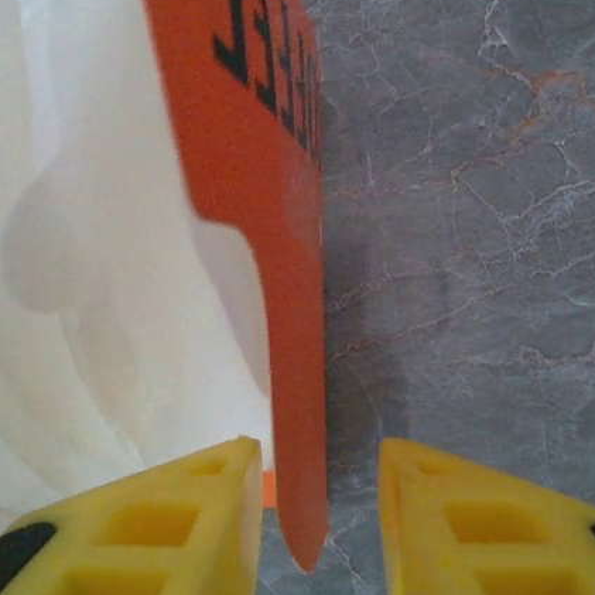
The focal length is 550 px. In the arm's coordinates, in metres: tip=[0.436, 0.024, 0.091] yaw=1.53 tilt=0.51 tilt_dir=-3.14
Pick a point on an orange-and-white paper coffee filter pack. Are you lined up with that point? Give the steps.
Orange-and-white paper coffee filter pack: at (75, 205)
Going straight down, the gripper lands at: (328, 387)
Error right in the image: about -0.075 m
Error up in the image: about 0.055 m
Image right, in the arm's axes = (cos(yaw), sin(yaw)) = (cos(1.53), sin(1.53)) = (0.041, 0.999)
Image up, in the arm's axes = (-sin(yaw), cos(yaw)) = (-0.999, 0.041)
Move = error right * image right + error up * image up = -0.075 * (0.041, 0.999) + 0.055 * (-0.999, 0.041) = (-0.058, -0.073) m
Target = tip + move = (0.436, 0.024) + (-0.058, -0.073) = (0.378, -0.049) m
Length of the move = sqrt((-0.058)^2 + (-0.073)^2) = 0.093 m
Lined up (within 0.02 m)? 0.093 >= 0.02, so no
